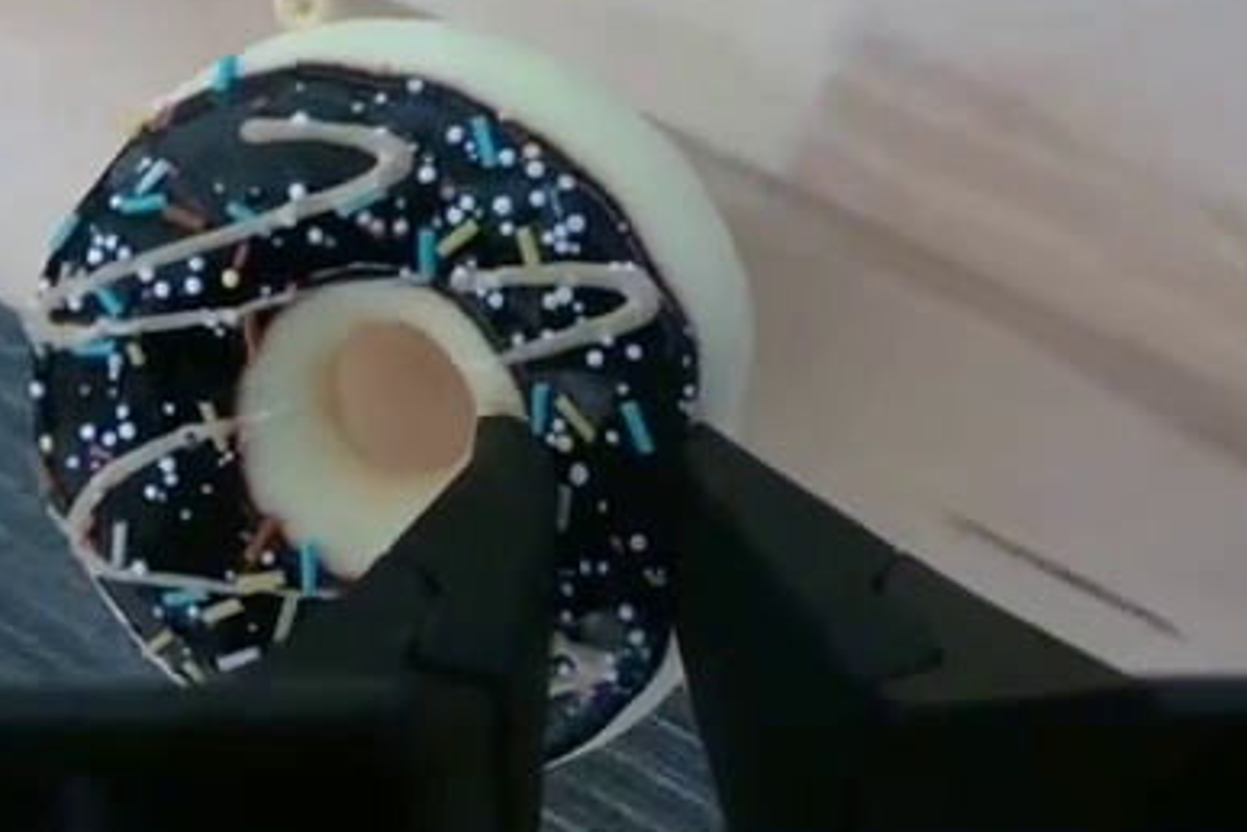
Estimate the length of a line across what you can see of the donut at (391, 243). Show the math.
Actual span ≈ 7.2 cm
Opposite edges: (40, 297), (684, 431)
Apparent span = √((684 - 40)² + (431 - 297)²) = 658 px
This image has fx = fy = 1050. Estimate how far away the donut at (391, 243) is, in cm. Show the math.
Distance = focal length × actual span / apparent span = 1050 × 7.2 / 658 = 11.5 cm
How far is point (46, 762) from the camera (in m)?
0.04
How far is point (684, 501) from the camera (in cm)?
9.3
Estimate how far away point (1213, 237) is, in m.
0.13
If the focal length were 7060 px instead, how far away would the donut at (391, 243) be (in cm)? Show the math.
Distance = focal length × actual span / apparent span = 7060 × 7.2 / 658 = 77.3 cm
